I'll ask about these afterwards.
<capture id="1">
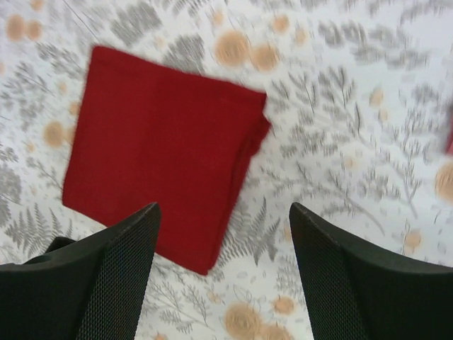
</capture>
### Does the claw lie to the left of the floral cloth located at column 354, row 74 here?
Yes.

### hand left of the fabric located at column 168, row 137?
No.

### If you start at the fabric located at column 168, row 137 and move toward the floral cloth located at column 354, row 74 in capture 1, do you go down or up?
up

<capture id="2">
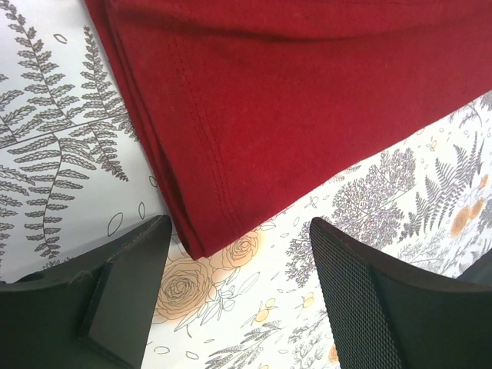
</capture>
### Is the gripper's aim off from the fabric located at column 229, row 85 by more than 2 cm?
Yes.

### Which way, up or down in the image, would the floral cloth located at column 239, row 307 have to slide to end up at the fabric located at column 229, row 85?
up

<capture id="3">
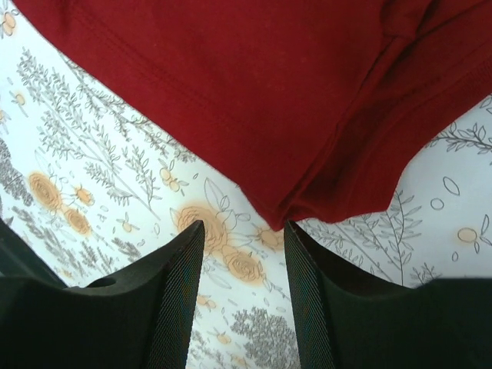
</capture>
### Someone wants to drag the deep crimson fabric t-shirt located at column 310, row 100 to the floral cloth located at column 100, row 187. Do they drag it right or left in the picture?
left

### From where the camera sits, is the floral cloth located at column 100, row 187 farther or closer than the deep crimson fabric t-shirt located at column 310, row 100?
farther

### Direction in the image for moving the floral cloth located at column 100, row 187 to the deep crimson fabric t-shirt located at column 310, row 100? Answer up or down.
up

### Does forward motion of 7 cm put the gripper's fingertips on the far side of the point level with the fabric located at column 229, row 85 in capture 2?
Yes.

